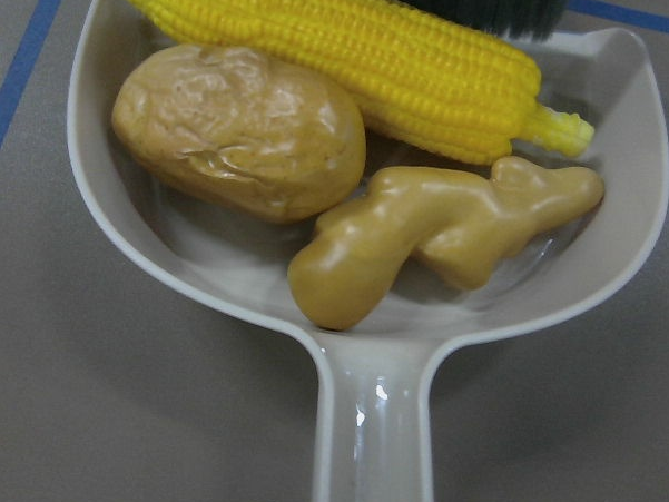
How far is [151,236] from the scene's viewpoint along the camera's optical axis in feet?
0.68

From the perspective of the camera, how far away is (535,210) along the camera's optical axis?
0.651 feet

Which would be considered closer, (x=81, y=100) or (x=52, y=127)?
(x=81, y=100)

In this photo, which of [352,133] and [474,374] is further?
[474,374]

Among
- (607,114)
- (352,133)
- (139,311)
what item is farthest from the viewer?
(607,114)

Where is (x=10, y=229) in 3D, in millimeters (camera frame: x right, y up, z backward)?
(-133, 9, -213)

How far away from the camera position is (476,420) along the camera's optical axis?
0.674ft

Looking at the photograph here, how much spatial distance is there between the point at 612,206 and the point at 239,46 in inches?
6.25

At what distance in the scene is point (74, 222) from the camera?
215 millimetres

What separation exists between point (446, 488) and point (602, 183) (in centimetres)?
13.8

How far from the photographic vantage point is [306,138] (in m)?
0.17

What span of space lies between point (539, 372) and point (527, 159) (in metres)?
0.09

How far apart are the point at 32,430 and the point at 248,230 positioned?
4.34 inches

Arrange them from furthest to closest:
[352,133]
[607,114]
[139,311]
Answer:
[607,114]
[139,311]
[352,133]

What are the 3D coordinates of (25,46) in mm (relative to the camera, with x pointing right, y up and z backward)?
(-140, 93, -235)

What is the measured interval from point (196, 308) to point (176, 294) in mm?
10

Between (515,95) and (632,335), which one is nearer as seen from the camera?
(515,95)

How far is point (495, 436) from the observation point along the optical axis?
20.4cm

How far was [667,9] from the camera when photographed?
0.873 feet

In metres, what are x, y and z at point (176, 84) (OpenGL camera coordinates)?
(-0.054, 0.057, -0.177)

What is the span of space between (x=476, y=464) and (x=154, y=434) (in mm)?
125

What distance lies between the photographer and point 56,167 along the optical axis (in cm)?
22.1

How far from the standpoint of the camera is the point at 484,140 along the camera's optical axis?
198mm
